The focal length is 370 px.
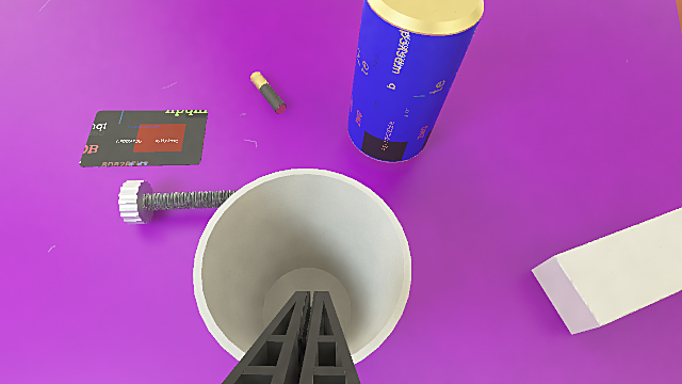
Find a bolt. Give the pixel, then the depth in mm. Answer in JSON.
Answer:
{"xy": [144, 202], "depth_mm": 237}

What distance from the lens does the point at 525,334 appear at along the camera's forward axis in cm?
23.0

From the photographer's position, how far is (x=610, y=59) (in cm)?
37.3

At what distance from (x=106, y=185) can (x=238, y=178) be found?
0.092 metres

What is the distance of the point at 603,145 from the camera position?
1.030 feet

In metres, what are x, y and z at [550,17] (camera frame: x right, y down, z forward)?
(0.229, -0.191, 0.402)

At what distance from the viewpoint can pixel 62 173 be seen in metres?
0.265

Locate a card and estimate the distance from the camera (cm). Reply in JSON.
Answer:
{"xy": [145, 138], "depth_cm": 28.4}

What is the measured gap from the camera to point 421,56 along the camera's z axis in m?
0.198

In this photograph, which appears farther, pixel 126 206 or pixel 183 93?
pixel 183 93

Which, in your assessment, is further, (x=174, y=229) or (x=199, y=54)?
(x=199, y=54)

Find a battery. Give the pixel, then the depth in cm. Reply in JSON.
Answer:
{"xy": [268, 93], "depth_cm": 30.4}

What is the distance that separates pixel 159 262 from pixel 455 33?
22.2cm

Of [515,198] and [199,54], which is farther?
[199,54]

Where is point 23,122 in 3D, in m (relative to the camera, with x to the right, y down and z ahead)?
(-0.246, -0.054, 0.285)

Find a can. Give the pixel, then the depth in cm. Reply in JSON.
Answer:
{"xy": [406, 72], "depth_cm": 20.8}

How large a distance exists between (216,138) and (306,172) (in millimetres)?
152

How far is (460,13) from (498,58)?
0.655ft

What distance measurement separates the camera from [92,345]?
21.0 centimetres

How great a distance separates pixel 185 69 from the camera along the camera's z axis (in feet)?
1.066

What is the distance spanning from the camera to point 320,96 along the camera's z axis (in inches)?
12.59

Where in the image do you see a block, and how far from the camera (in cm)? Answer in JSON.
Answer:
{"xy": [615, 273], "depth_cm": 22.4}

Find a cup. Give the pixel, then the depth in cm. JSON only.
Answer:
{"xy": [302, 253], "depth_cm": 22.2}
